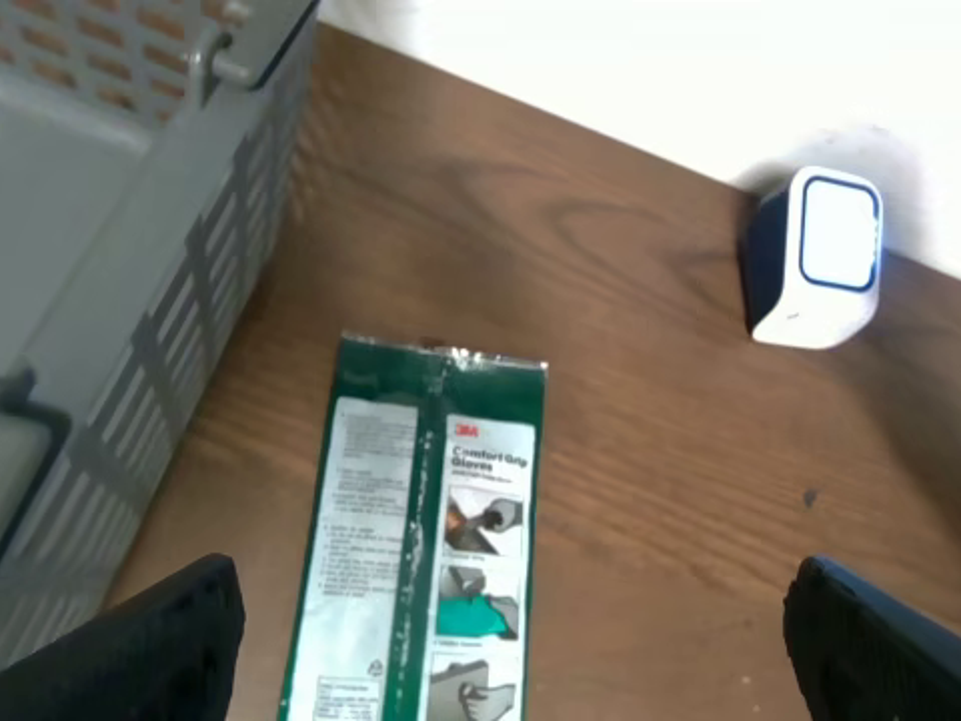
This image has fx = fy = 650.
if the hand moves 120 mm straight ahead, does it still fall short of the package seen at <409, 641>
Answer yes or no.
yes
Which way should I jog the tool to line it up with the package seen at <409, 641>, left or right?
left
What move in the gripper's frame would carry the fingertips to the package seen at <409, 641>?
left 59 mm, down 241 mm, forward 197 mm
